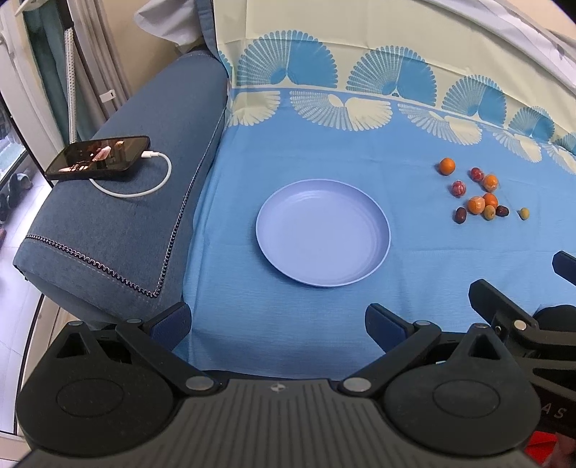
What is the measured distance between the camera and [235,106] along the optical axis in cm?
64.0

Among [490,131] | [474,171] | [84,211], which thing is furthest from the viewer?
[490,131]

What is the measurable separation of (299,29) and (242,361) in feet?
2.378

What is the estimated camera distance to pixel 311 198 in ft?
1.445

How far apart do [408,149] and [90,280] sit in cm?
62.9

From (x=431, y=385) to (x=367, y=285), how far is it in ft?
1.025

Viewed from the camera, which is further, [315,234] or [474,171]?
[474,171]

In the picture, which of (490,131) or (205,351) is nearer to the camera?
(205,351)

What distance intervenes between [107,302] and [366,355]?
30.6 cm

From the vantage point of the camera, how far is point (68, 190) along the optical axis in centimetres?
25.8

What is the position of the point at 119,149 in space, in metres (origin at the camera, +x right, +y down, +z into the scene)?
(-0.212, -0.121, 0.293)

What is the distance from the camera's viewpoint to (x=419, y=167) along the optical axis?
49.9 cm

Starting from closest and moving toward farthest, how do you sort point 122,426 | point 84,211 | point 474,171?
1. point 122,426
2. point 84,211
3. point 474,171

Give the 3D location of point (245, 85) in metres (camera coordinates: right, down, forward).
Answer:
(-0.091, -0.410, 0.618)

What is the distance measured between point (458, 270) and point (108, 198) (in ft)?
1.644

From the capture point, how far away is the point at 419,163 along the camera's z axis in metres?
0.506

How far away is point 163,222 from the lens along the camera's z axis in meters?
0.337

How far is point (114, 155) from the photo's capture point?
28.6 centimetres

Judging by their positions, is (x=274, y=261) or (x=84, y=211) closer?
(x=84, y=211)

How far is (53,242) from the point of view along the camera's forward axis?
0.214 metres

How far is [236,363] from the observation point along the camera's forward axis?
12.10 inches

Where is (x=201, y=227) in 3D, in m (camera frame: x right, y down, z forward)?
(-0.123, -0.021, 0.409)

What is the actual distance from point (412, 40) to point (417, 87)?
0.145 metres
